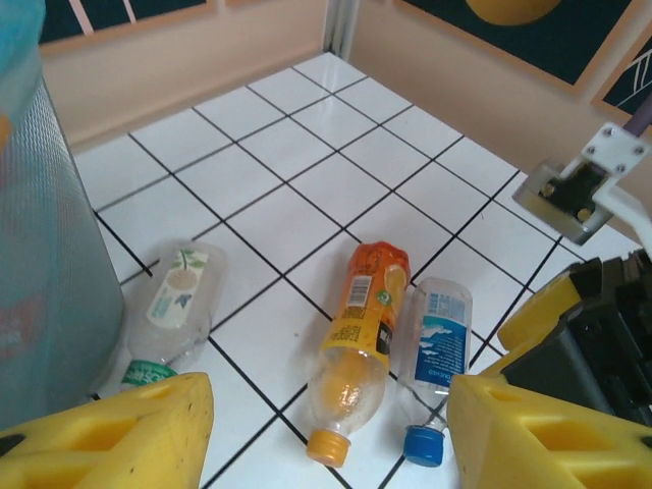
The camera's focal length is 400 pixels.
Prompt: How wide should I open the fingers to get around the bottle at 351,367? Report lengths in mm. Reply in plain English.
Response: The real-world width of the bottle at 351,367 is close to 57 millimeters.

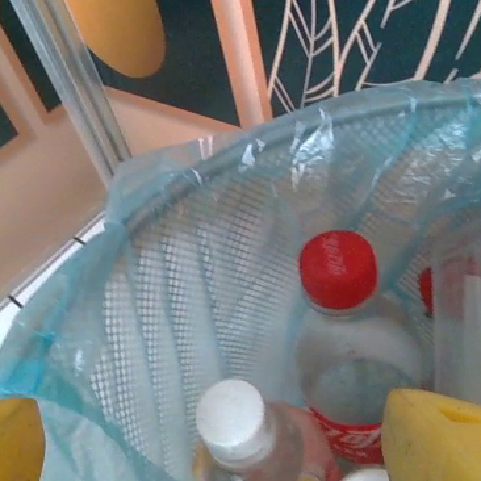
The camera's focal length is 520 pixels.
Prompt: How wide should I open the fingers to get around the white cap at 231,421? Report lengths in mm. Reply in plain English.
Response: The real-world width of the white cap at 231,421 is close to 27 millimeters.

